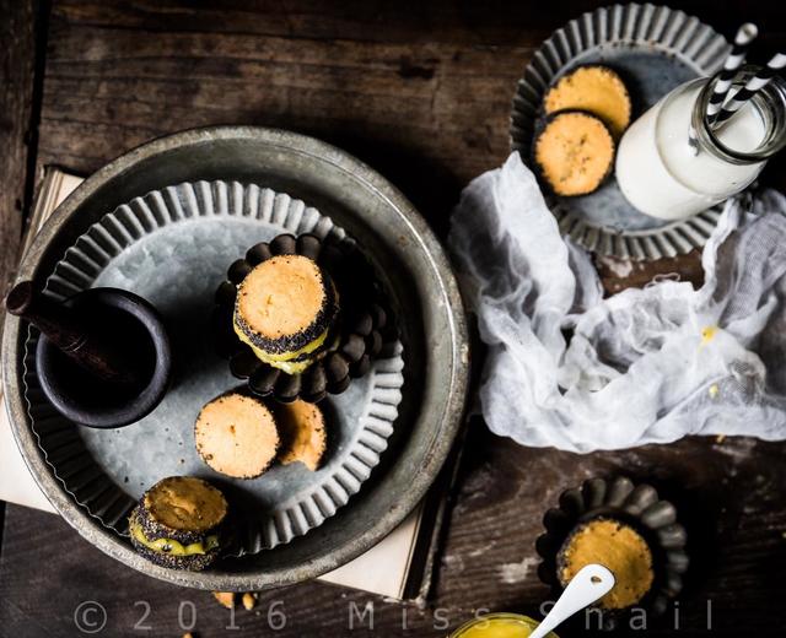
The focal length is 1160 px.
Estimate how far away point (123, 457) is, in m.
0.658
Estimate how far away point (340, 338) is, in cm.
64.1
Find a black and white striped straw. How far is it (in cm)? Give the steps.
Position in the image: (731, 69)
Edge pixels: (708, 120), (750, 22)
Apparent size = √((750 - 708)² + (120 - 22)²) = 107 px
Real size ≈ 5.4 cm
Depth = focal length × real size / apparent size = 1160 × 5.4 / 107 = 58.5 cm
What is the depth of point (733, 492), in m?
0.721
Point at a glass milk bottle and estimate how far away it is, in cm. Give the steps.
Position in the image: (703, 157)
Edge pixels: (619, 187), (785, 108)
Apparent size = √((785 - 619)² + (187 - 108)²) = 184 px
Real size ≈ 10.3 cm
Depth = focal length × real size / apparent size = 1160 × 10.3 / 184 = 64.9 cm
